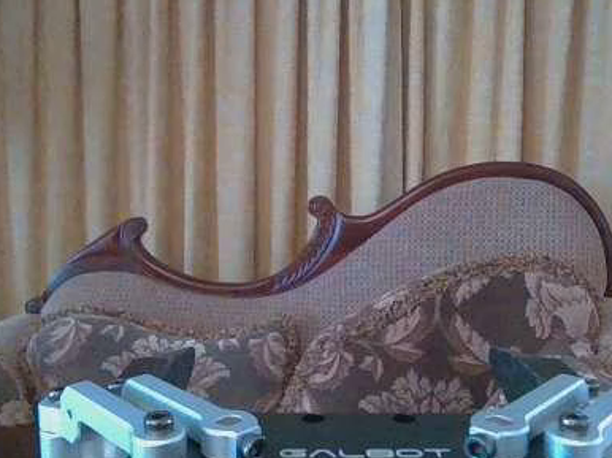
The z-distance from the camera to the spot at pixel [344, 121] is 2.25 metres.
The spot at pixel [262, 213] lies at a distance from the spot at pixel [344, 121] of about 0.47 metres.
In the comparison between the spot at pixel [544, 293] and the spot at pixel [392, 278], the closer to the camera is the spot at pixel [544, 293].
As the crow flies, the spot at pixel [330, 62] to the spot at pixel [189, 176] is 0.68 metres.
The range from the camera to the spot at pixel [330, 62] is 2.22 metres.
